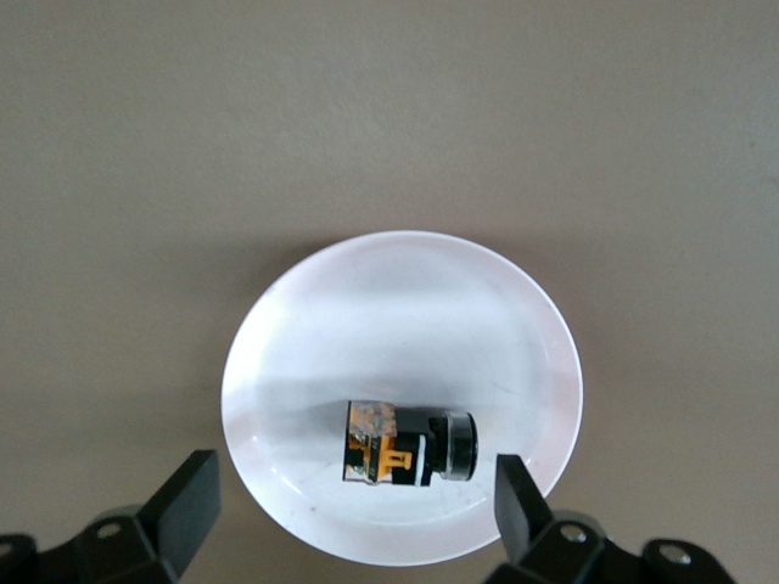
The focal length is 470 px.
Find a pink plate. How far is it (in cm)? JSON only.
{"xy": [402, 260], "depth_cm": 24.0}
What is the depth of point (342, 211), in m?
0.24
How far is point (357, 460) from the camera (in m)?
0.23
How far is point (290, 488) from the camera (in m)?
0.26
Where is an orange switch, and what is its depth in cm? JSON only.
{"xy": [408, 447], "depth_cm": 22.8}
